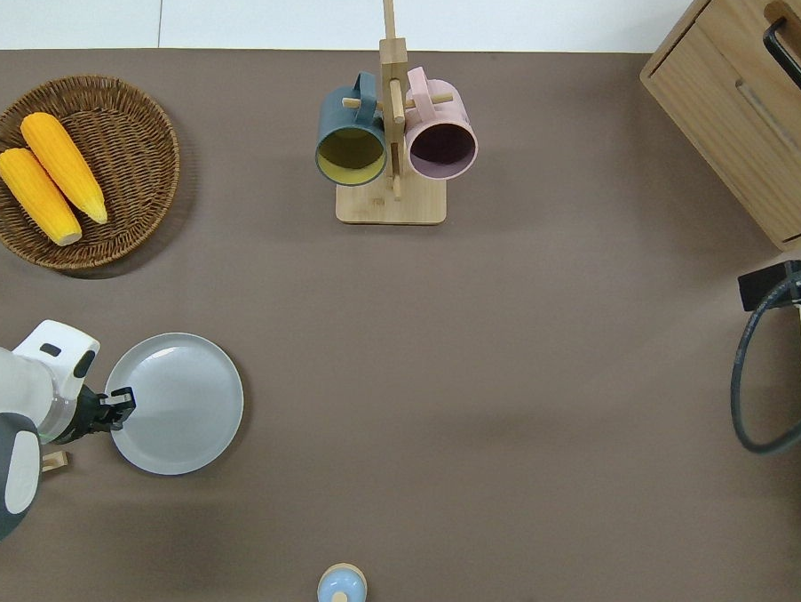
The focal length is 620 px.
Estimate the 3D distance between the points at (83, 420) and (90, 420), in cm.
1.3
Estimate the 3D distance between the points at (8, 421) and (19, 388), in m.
0.039
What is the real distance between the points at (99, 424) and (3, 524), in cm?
22.6
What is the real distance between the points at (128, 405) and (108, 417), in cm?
5.7
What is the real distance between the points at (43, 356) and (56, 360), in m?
0.014
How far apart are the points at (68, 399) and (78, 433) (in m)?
0.073
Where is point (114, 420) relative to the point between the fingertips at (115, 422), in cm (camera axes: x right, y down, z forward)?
1.7, -1.3, -4.0
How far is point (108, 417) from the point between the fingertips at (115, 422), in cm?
5.3
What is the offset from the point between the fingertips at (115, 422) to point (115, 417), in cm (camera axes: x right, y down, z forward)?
2.6, -1.9, -5.3
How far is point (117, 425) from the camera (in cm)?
81.1
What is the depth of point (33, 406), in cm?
58.5
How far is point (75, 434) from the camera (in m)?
0.681
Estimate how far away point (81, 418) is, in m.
0.677
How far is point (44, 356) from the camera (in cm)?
63.6
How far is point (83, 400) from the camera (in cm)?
68.2
